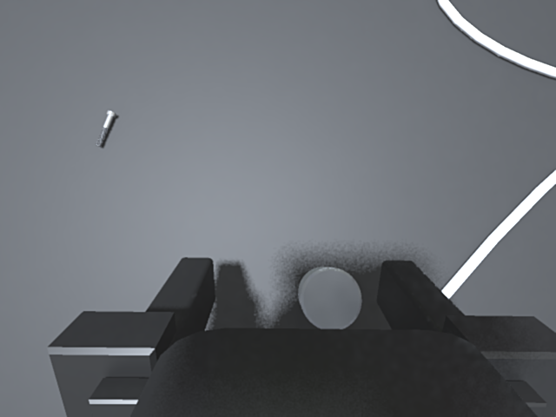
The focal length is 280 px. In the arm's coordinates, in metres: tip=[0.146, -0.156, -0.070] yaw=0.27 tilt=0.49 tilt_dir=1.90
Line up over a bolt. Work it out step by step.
Bolt: pixel (105, 128)
Going straight down, the gripper lands at: (294, 275)
Gap right in the image ≈ -0.108 m
Gap up in the image ≈ 0.081 m
Image right, in the arm's axes = (cos(yaw), sin(yaw)) = (cos(0.27), sin(0.27)) = (0.964, 0.267)
Image up, in the arm's axes = (-sin(yaw), cos(yaw)) = (-0.267, 0.964)
Move = gap right × image right + gap up × image up = -0.108 × (0.964, 0.267) + 0.081 × (-0.267, 0.964) = (-0.126, 0.049) m
New position = tip + move = (0.146, -0.156) + (-0.126, 0.049) = (0.020, -0.107) m
Length of the move = √((-0.126)² + 0.049²) = 0.135 m
Lined up before the move (within 0.02 m)? 0.135 ≥ 0.02, so no
